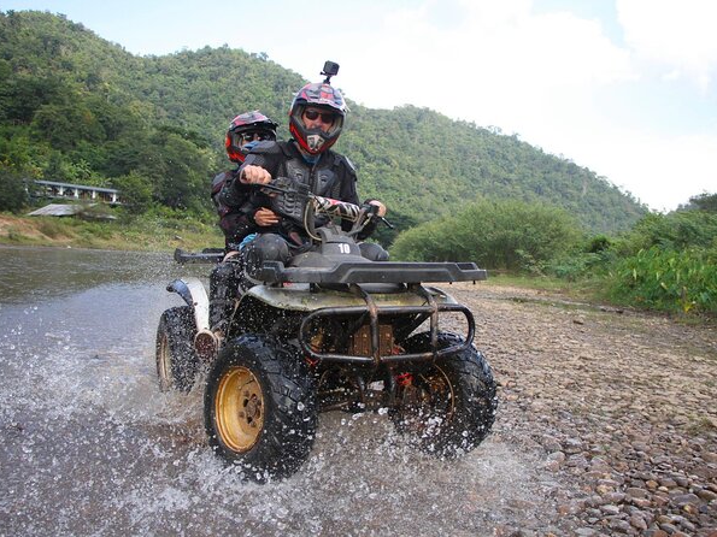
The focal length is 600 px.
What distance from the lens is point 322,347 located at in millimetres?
3533

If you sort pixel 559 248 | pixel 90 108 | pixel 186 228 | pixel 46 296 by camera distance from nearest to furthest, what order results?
pixel 46 296 < pixel 559 248 < pixel 186 228 < pixel 90 108

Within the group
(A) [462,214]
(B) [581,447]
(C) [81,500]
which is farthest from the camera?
(A) [462,214]

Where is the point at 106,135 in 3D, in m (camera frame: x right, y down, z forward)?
(-33.40, -17.66, 79.25)

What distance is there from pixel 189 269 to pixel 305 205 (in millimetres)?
16706

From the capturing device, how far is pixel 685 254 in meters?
15.5

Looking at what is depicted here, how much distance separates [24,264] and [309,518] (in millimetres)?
17505

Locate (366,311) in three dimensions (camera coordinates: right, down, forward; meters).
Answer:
(0.04, 0.22, 3.08)

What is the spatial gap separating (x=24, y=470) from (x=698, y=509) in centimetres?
376

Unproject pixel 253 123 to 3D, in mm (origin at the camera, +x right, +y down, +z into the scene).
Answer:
(-1053, -1459, 6004)

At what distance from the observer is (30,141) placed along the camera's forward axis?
6812 centimetres

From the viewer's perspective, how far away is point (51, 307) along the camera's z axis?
960 centimetres

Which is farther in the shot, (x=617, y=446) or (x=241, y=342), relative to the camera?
(x=617, y=446)

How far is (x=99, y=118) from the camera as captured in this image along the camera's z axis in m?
79.6

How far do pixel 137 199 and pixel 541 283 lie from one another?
4704 centimetres

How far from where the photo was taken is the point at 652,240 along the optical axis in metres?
20.2

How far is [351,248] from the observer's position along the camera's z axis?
374 centimetres

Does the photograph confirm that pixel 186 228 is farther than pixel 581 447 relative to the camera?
Yes

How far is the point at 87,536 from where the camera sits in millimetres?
2713

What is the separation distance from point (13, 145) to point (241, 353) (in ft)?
220

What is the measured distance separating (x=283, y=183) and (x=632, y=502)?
9.10 ft

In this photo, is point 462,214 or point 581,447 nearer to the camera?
point 581,447

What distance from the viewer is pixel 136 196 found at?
59.6m
